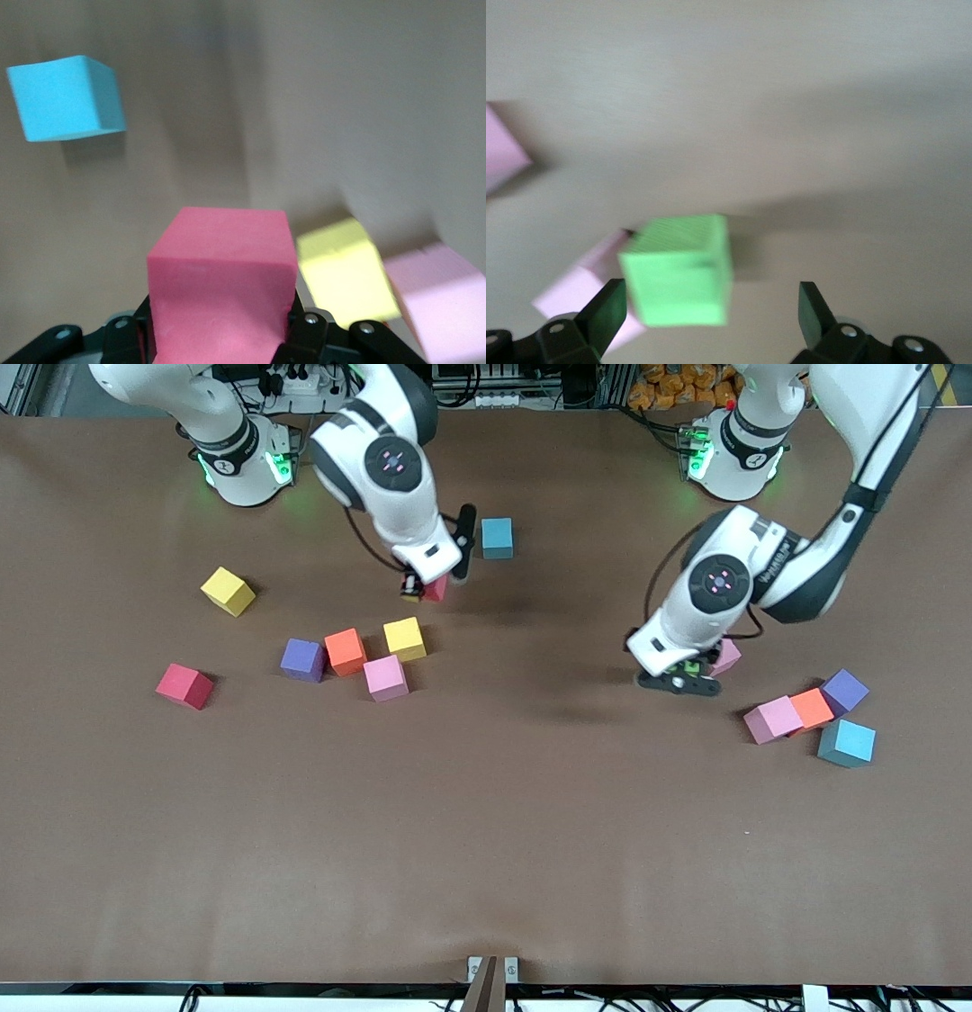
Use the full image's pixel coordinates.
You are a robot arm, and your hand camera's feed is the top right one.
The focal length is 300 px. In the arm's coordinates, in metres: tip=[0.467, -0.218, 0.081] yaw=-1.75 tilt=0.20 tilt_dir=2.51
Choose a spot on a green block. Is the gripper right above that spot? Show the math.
Green block: at (680, 281)
Where the gripper would land: (719, 268)
Gap right in the image ≈ -0.026 m
Gap up in the image ≈ -0.009 m
Image right, in the arm's axes = (cos(yaw), sin(yaw)) = (cos(-1.75), sin(-1.75)) = (-0.178, -0.984)
Image up, in the arm's axes = (-sin(yaw), cos(yaw)) = (0.984, -0.178)
Move = gap right × image right + gap up × image up = -0.026 × (-0.178, -0.984) + (-0.009) × (0.984, -0.178) = (-0.004, 0.027) m
Goal = tip + move = (0.467, -0.218) + (-0.004, 0.027) = (0.463, -0.191) m
Distance to move = √((-0.004)² + 0.027²) = 0.027 m
Lined up (within 0.02 m)? 0.027 ≥ 0.02, so no
